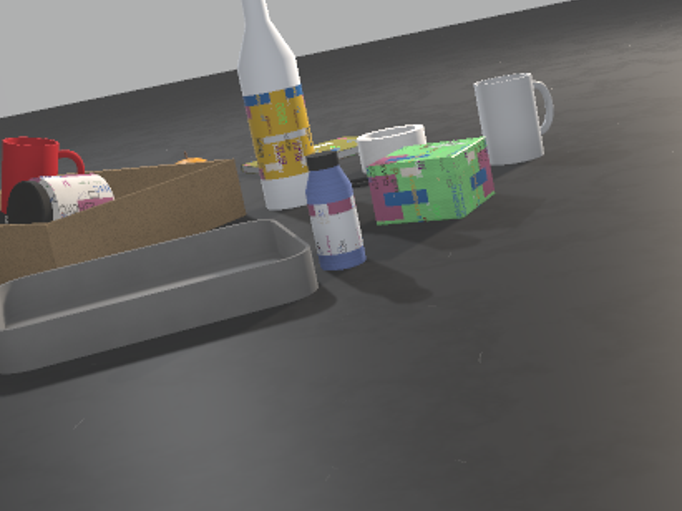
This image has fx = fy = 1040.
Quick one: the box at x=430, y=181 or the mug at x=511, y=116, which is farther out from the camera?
Probably the mug.
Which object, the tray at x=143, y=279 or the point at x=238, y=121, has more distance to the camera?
I'd go with the point at x=238, y=121.
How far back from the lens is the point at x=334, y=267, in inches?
38.2 inches or so.
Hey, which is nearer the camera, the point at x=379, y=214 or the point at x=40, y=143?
The point at x=379, y=214 is nearer.
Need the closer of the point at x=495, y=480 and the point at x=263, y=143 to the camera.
The point at x=495, y=480 is in front.
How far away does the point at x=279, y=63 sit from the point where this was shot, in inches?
Its depth is about 50.4 inches.
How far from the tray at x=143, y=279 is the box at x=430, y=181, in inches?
Approximately 12.4 inches.
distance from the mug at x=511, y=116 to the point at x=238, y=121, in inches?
~55.6 inches
